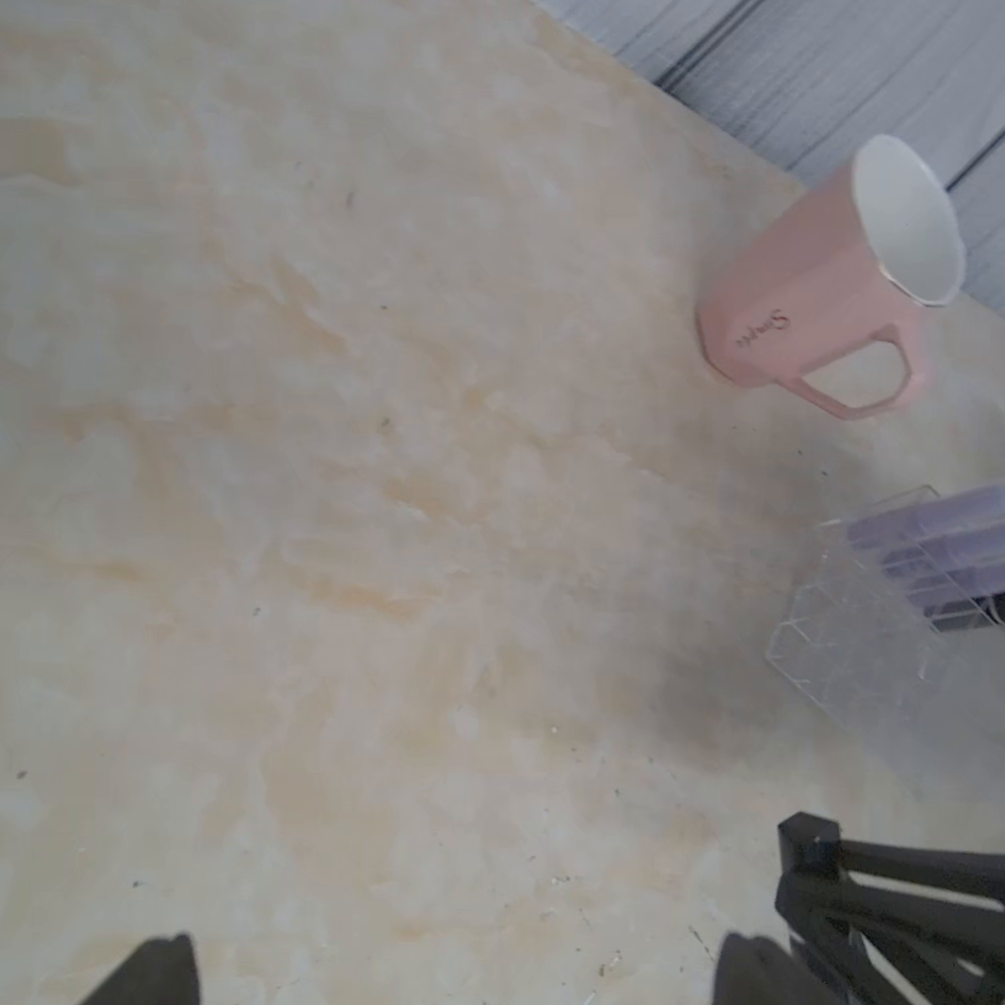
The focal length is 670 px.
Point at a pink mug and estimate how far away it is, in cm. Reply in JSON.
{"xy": [837, 280], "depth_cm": 32.4}
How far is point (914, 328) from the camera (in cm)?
32.6
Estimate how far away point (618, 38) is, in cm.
41.5
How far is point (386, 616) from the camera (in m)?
0.294
